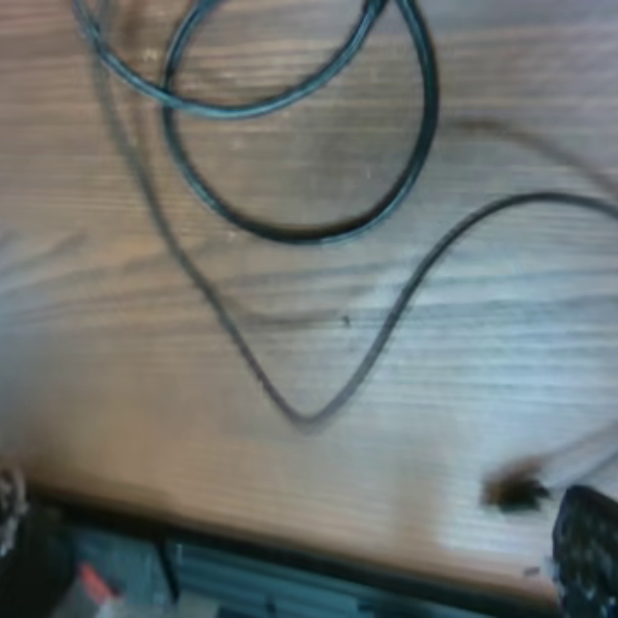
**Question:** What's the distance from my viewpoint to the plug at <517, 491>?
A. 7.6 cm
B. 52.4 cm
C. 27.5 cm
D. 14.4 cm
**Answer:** C. 27.5 cm

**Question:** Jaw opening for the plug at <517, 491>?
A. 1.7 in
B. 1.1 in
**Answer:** B. 1.1 in

